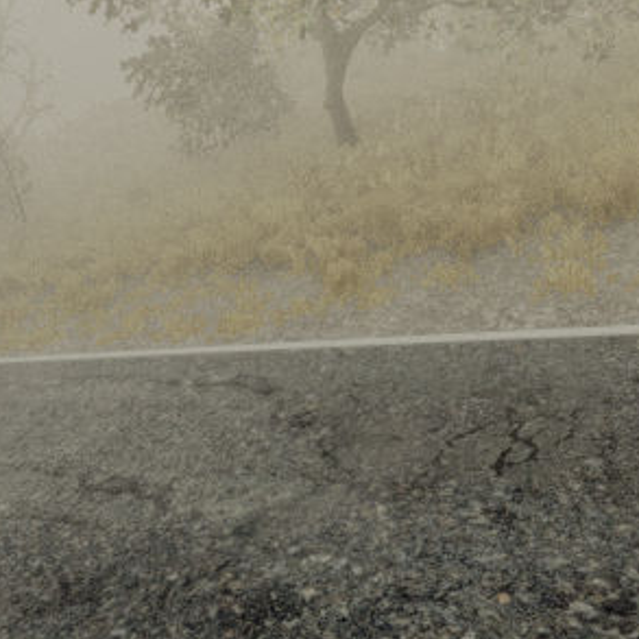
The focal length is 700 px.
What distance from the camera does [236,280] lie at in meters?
10.1

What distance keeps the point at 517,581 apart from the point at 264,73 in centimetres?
1576

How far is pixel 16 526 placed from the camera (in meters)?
5.52

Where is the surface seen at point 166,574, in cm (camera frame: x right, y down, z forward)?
(-105, 174, 448)

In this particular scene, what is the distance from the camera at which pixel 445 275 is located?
7797mm

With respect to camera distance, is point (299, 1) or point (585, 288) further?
point (299, 1)

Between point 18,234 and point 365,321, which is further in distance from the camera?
point 18,234

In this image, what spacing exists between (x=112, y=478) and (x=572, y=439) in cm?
365

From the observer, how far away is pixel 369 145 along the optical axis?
13.2m

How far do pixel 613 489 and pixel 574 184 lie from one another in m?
5.47

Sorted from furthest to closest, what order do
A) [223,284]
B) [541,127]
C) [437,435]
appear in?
[541,127], [223,284], [437,435]

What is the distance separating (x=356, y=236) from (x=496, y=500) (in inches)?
215

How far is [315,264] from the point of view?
9.67 m

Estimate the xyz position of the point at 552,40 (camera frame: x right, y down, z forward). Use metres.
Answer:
(4.73, -5.68, 16.28)

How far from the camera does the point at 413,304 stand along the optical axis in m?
7.72

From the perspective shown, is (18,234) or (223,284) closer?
(223,284)

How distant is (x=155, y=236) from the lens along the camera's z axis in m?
12.5

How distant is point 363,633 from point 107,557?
7.03ft

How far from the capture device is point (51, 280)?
12.1m

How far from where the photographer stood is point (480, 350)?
20.2 ft

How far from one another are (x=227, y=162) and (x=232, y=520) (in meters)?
13.1

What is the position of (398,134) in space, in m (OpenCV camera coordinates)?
(1.35, -3.32, 13.77)

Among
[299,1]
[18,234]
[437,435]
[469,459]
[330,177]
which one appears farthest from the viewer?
[18,234]
